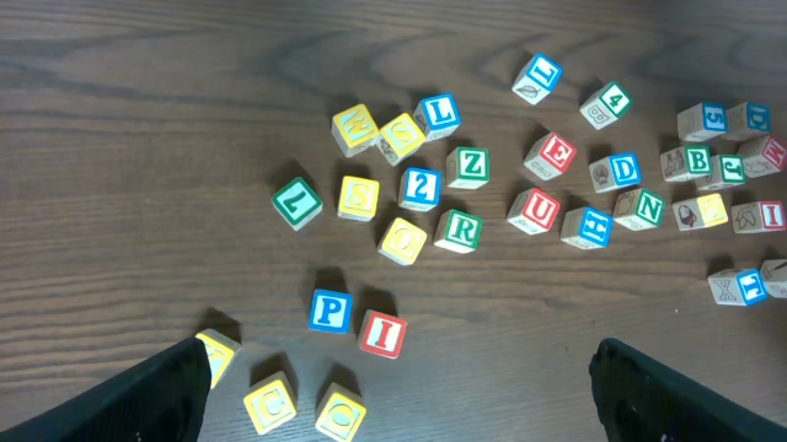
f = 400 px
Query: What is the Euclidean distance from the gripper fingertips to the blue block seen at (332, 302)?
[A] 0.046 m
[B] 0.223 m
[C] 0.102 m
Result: [B] 0.223 m
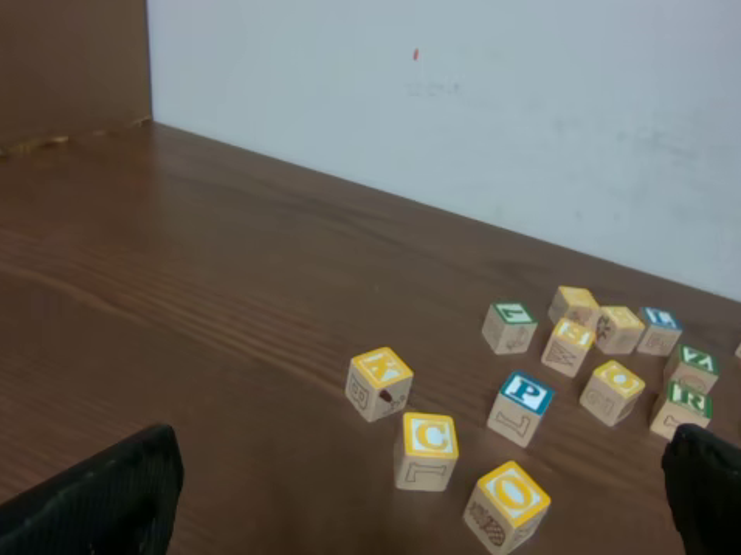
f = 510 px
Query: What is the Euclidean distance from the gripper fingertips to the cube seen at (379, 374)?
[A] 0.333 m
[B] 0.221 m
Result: [B] 0.221 m
